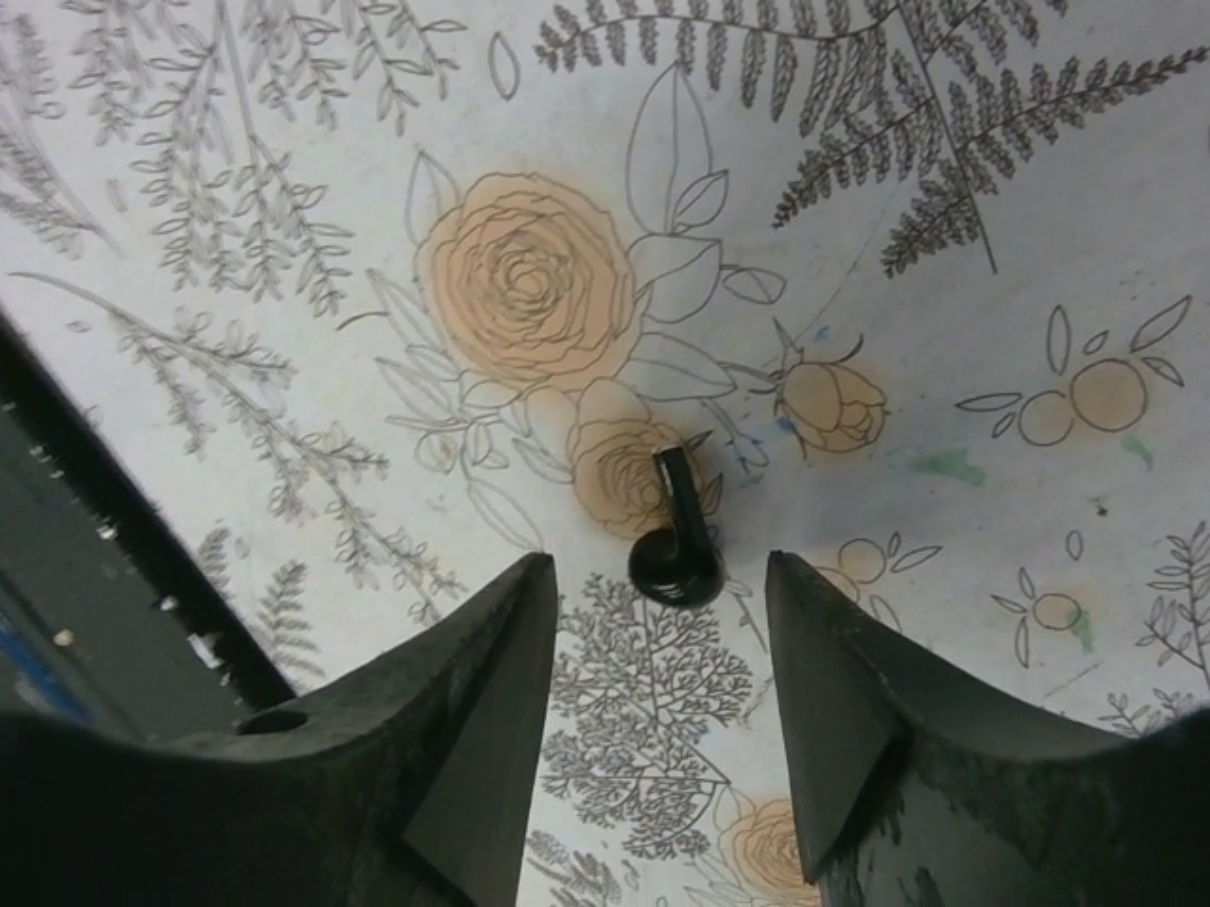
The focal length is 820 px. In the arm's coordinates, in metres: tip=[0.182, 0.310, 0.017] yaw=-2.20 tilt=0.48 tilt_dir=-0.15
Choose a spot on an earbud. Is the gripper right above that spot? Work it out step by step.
Earbud: pixel (677, 548)
Where the gripper would land: (669, 544)
Error right in the image ≈ 0.002 m
Error up in the image ≈ -0.001 m
Image right, in the arm's axes = (cos(yaw), sin(yaw)) = (cos(-2.20), sin(-2.20)) = (-0.589, -0.808)
Image up, in the arm's axes = (-sin(yaw), cos(yaw)) = (0.808, -0.589)
Move = error right * image right + error up * image up = 0.002 * (-0.589, -0.808) + (-0.001) * (0.808, -0.589) = (-0.002, -0.001) m
Target = tip + move = (0.182, 0.310) + (-0.002, -0.001) = (0.180, 0.309) m
Distance to move = sqrt((-0.002)^2 + (-0.001)^2) = 0.002 m
Lined up (within 0.02 m)? 0.002 < 0.02, so yes
